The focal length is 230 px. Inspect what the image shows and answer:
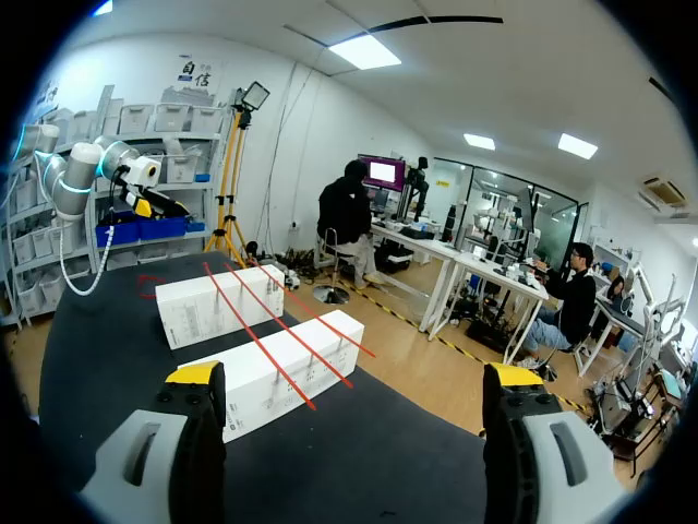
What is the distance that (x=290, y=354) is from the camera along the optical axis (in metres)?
0.27

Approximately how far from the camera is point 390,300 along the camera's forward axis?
96.00 inches

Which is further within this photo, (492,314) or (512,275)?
(492,314)

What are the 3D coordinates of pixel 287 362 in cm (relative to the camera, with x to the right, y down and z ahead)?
(-8.2, 11.7, 25.5)

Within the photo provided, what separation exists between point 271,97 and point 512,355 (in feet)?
11.36

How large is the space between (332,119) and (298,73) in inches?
34.78

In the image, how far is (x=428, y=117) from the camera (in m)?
3.37

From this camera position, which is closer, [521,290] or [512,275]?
[521,290]

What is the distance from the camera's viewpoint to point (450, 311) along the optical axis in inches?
86.98

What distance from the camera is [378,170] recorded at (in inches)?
94.05

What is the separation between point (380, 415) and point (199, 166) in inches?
88.01

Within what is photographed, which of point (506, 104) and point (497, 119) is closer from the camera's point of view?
point (506, 104)

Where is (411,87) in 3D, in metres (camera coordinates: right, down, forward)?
(0.781, -2.461, 2.386)

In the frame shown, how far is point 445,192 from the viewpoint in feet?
17.79

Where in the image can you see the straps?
[281, 323]

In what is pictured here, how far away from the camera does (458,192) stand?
17.161 feet

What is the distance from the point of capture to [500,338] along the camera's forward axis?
1.86 m

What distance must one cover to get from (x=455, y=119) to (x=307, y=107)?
2.45 meters
